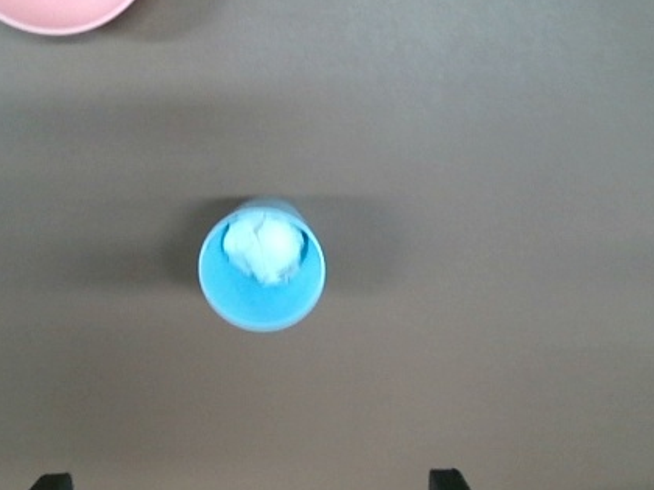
Prompt: What's the straight distance from the spot at pixel (x=396, y=358) over to the spot at pixel (x=75, y=198), in cm? Tell me briefly.
Response: About 27cm.

Prompt: is the camera less than 20cm away from the spot at pixel (x=368, y=427)
Return a boolean.
Response: False

Prompt: What is the distance between the camera and the spot at pixel (x=509, y=156), in cm? Tell me briefly.
Response: Its depth is about 43cm.

Prompt: From the spot at pixel (x=263, y=416), how far is the spot at pixel (x=566, y=145), in cm? Tell me briefly.
Response: It comes to 31cm.

Prompt: From the camera's point of view, is the spot at pixel (x=89, y=383) more than 80cm away? Return a boolean.
Response: False

Prompt: Is the separation between the spot at pixel (x=263, y=416) and the camera under 30cm? Return a boolean.
Response: False

